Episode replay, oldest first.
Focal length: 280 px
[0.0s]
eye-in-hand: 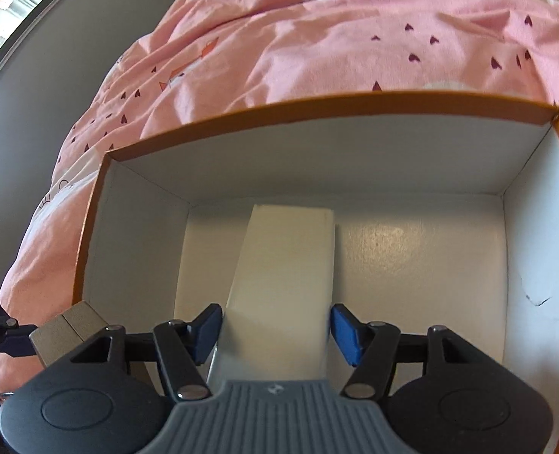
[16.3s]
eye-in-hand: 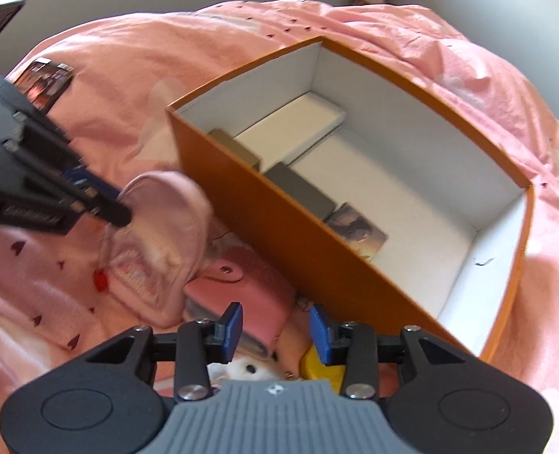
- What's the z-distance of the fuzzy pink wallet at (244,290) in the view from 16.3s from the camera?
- 8.6 inches.
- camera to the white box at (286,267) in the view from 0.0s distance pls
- 5.9 inches.
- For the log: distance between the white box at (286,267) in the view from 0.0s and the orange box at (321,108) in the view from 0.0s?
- 3.3 inches.
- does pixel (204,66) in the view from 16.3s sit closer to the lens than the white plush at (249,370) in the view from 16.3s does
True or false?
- False.
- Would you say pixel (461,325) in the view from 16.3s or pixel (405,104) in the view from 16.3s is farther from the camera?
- Pixel (405,104) in the view from 16.3s.
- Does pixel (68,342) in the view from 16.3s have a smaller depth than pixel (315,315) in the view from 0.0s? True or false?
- False.
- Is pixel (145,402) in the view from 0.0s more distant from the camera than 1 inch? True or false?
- True.
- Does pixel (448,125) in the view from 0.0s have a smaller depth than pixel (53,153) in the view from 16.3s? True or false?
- True.
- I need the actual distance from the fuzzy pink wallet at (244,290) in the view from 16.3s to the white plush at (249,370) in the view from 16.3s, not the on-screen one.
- 2.6 inches.
